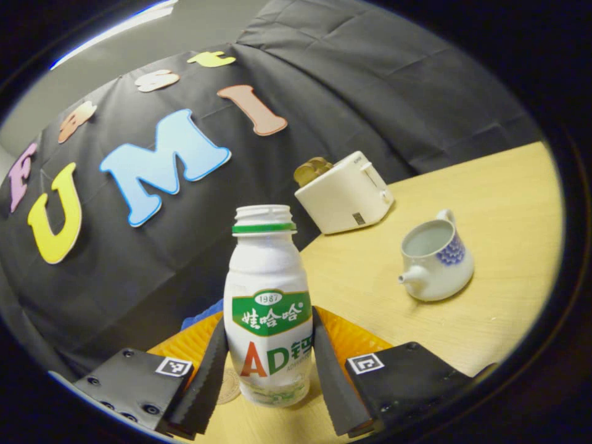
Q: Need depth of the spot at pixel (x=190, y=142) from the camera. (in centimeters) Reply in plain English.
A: From the lens, the spot at pixel (x=190, y=142) is about 50.0 cm away.
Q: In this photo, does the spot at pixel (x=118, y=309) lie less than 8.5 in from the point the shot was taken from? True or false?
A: False.
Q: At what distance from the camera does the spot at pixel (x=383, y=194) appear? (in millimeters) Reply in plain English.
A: Relative to the camera, the spot at pixel (x=383, y=194) sits at a depth of 403 mm.
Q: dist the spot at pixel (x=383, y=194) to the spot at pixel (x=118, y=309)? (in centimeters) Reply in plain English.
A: Going straight from the spot at pixel (x=383, y=194) to the spot at pixel (x=118, y=309) covers 81.9 cm.
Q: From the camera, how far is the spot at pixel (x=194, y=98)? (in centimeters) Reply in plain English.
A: The distance from the camera to the spot at pixel (x=194, y=98) is 52.8 cm.
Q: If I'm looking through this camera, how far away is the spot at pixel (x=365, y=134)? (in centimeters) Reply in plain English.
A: The distance from the camera to the spot at pixel (x=365, y=134) is 65.9 cm.
